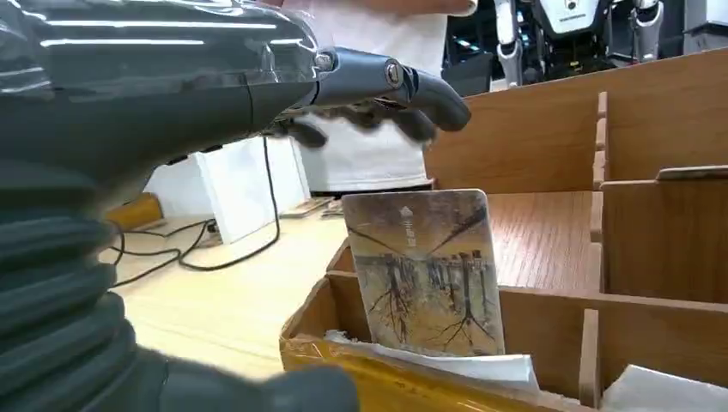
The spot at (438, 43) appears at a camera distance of 660 mm.
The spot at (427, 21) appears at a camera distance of 640 mm.
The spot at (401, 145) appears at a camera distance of 656 mm.
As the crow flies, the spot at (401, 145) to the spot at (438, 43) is 195 mm.
